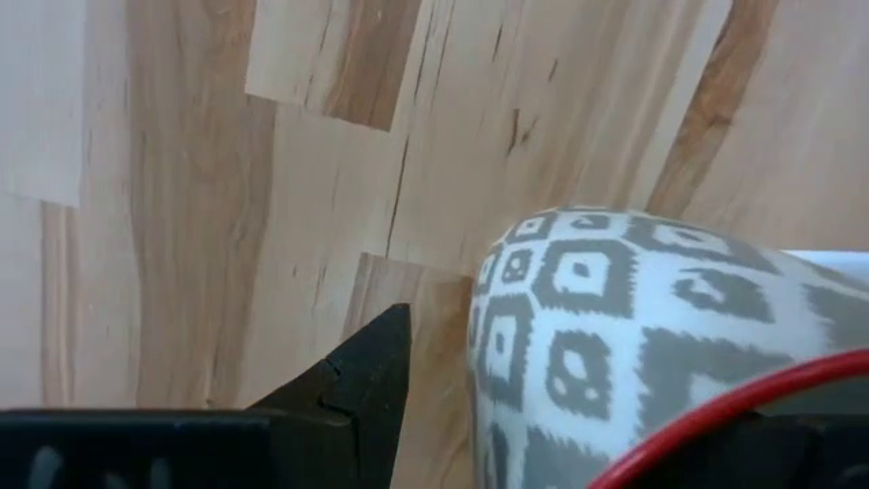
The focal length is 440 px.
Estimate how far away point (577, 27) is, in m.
0.13
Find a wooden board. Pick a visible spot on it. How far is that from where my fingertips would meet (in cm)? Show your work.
Where the fingertips would meet: at (478, 325), depth ~ 11.0 cm
Wooden board: at (330, 48), depth ~ 12.7 cm
Ahead = object depth - fingertip depth = 12.7 - 11.0 = 1.7 cm
Right of the fingertips ~ -4.1 cm
Down from the fingertips ~ -7.7 cm
Total distance = sqrt(ahead**2 + right**2 + down**2) = sqrt(1.7**2 + (-4.1)**2 + (-7.7)**2) = 8.9 cm
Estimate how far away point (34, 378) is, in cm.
15.6
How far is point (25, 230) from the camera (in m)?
0.14
